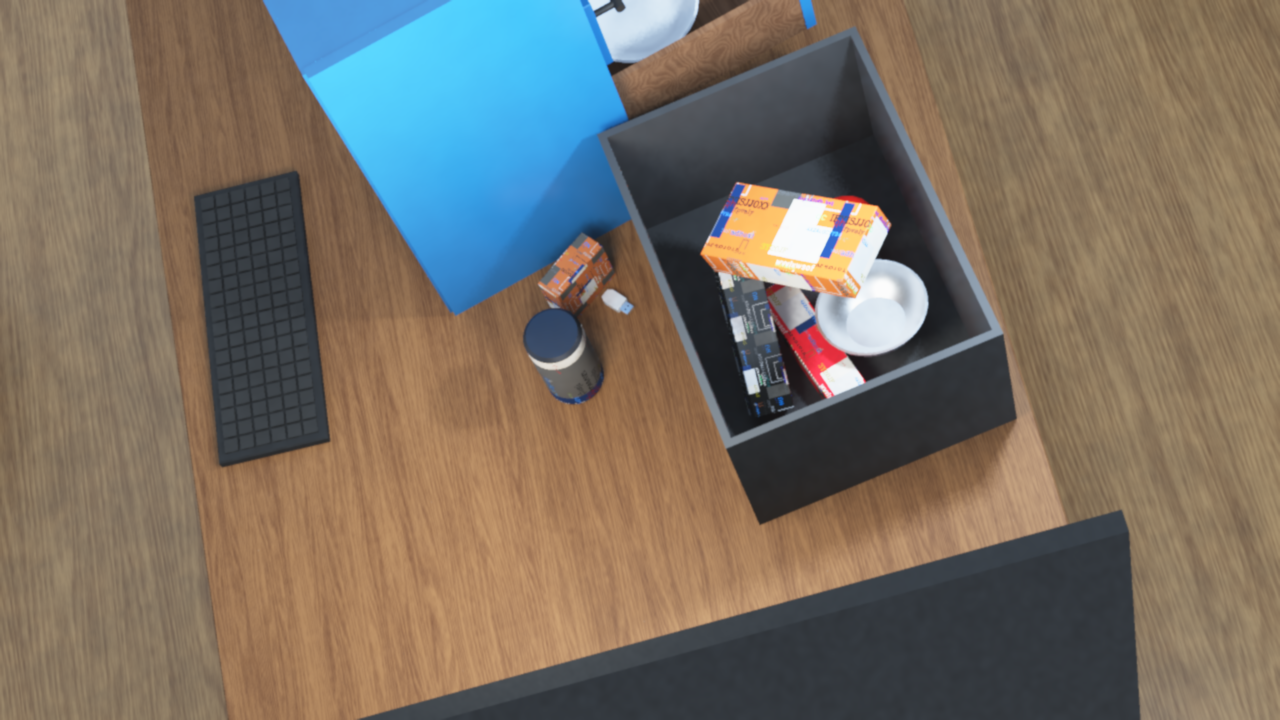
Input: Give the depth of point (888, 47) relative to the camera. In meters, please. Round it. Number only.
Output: 2.9
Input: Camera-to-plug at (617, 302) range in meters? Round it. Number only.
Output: 2.8
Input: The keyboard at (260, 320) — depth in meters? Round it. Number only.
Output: 2.9
